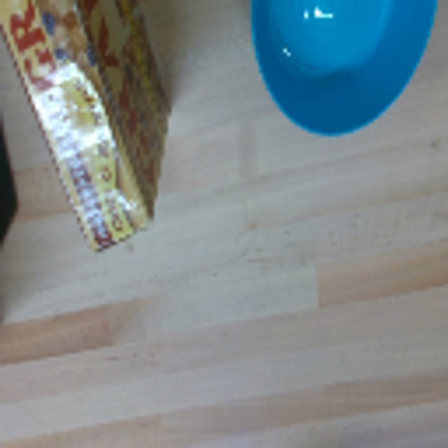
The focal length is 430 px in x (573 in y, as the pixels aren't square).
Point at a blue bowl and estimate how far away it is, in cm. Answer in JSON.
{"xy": [334, 68], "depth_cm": 33.8}
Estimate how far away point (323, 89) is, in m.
0.33
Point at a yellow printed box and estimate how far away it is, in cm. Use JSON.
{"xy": [89, 68], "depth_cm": 19.5}
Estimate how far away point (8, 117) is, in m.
0.35
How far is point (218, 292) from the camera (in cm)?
41.7
